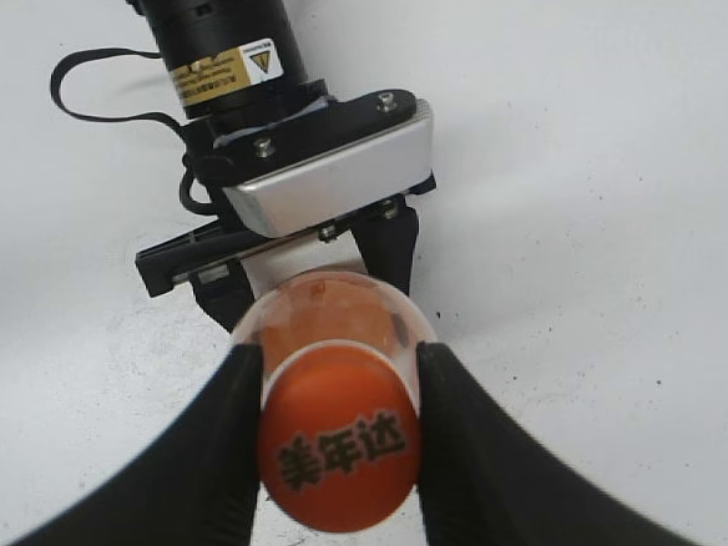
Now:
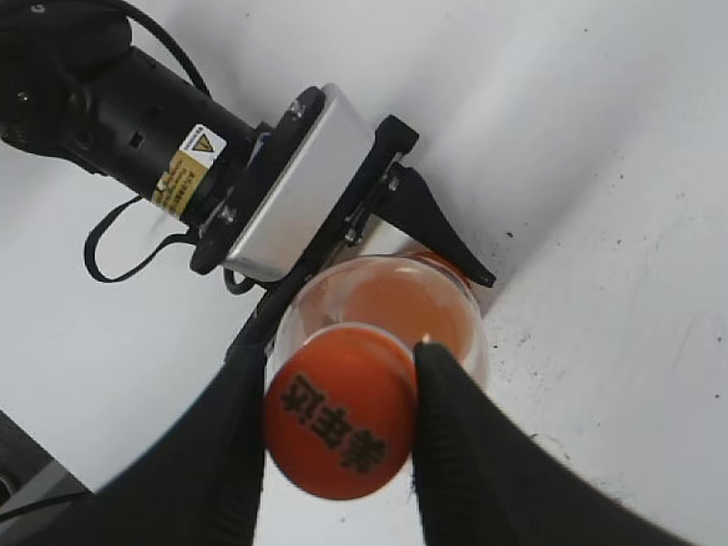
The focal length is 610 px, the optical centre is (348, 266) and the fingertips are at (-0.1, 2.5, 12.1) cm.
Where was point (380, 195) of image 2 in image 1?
[374, 214]
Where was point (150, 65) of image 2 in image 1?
out of view
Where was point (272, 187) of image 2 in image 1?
[322, 154]
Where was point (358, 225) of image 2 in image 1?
[338, 226]
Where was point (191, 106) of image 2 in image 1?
[273, 18]
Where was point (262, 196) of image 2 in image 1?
[307, 155]
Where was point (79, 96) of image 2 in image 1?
out of view
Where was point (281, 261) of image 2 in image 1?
[282, 224]
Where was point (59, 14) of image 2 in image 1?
out of view
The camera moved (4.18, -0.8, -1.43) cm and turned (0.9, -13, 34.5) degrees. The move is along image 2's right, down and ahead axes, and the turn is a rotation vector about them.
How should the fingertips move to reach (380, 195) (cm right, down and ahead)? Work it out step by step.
In image 1: (374, 214)
Lens distortion: small
Corrected for the turn = (374, 214) rotated by (-0.9, 13, -34.5) degrees = (475, 175)
Parallax in x = 475 - 380 = 95 px
Pixels from centre = 475 - 348 = 127 px
Depth = (focal length × move right - pixels from centre × move ahead) / parallax = (610 × 4.18 - 127 × (-1.43)) / 95 = (2549.8 - (-181.61)) / 95 = 2731.41 / 95 = 28.8 cm
Right of the camera = (x - centre x) × depth / focal length = (380 - 348) × 28.8 / 610 = 1.5 cm
Down from the camera = (y - centre y) × depth / focal length = (195 - 266) × 28.8 / 610 = -3.4 cm
From the fingertips = (right, down, depth) - fingertips = (1.5, -3.4, 28.8) - (-0.1, 2.5, 12.1) = (1.6, -5.9, 16.7) cm
Between the fingers? no
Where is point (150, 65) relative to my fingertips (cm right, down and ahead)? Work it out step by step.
In image 1: out of view, so can't triangulate
Depth ≈ 27.1 cm
Right of the camera = (x - centre x) × depth / focal length = (150 - 348) × 27.1 / 610 = -8.8 cm
Down from the camera = (y - centre y) × depth / focal length = (65 - 266) × 27.1 / 610 = -8.9 cm
From the fingertips = (right, down, depth) - fingertips = (-8.8, -8.9, 27.1) - (-0.1, 2.5, 12.1) = (-8.7, -11.4, 15.0) cm
Between the fingers? no
